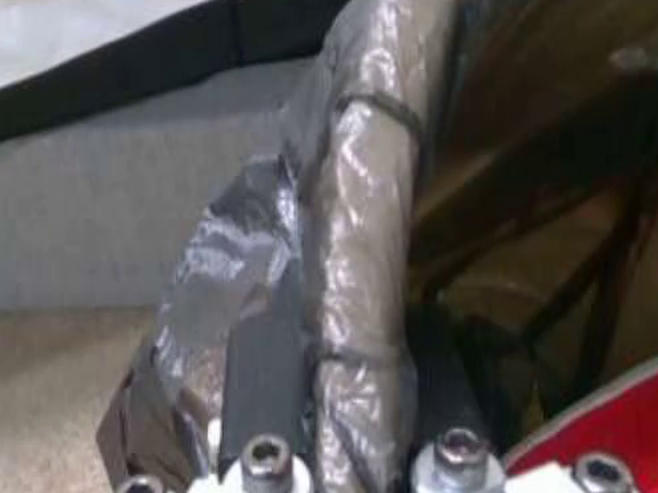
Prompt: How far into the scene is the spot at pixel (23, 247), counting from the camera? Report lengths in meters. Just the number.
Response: 0.580

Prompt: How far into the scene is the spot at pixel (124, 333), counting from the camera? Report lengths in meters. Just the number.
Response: 0.627

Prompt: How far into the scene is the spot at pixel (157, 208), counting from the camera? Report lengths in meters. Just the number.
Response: 0.550

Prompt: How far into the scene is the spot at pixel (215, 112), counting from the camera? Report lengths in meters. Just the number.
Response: 0.494

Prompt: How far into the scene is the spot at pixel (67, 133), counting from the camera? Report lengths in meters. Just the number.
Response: 0.501

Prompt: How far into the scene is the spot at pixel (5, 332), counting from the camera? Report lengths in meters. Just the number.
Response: 0.634

